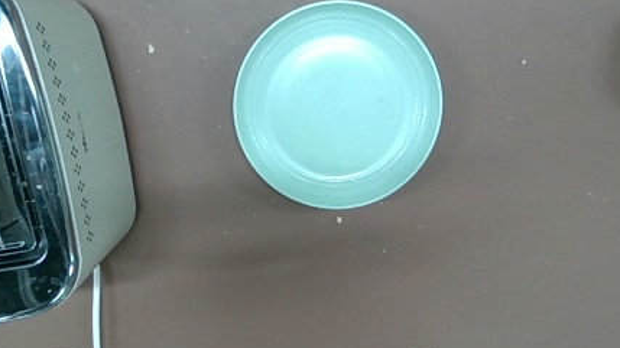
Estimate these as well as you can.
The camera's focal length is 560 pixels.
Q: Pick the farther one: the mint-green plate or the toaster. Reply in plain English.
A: The mint-green plate is more distant.
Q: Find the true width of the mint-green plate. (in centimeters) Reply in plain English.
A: Somewhere near 19.6 cm.
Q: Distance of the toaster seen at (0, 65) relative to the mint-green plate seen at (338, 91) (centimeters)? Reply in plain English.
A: Close to 29.8 cm.
